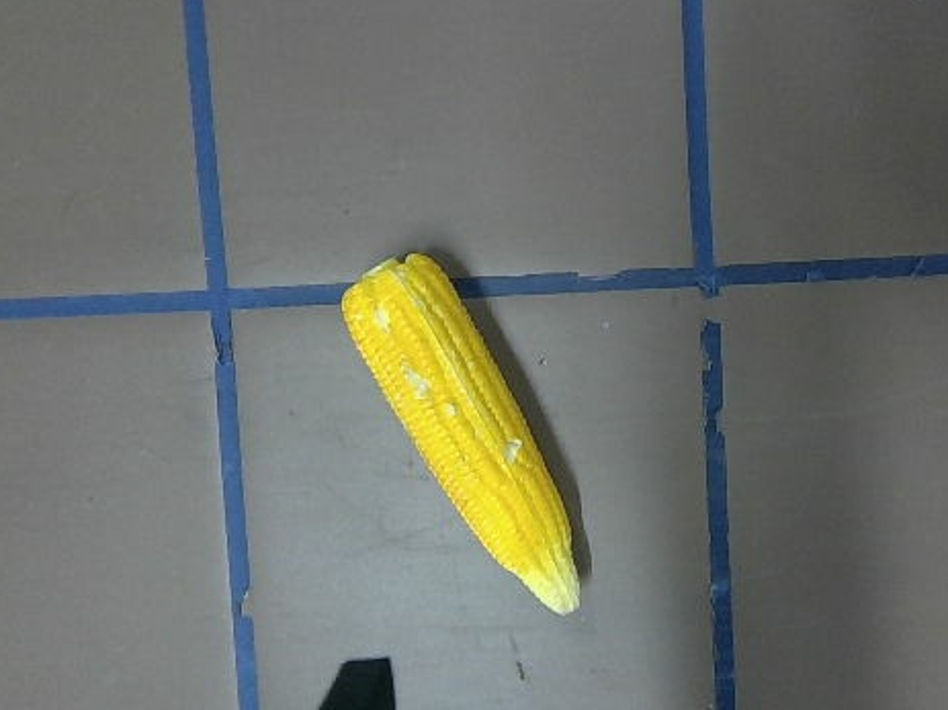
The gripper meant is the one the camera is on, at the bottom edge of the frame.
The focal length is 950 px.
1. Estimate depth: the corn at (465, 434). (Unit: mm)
Close to 424 millimeters.
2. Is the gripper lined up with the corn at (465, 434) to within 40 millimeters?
No.
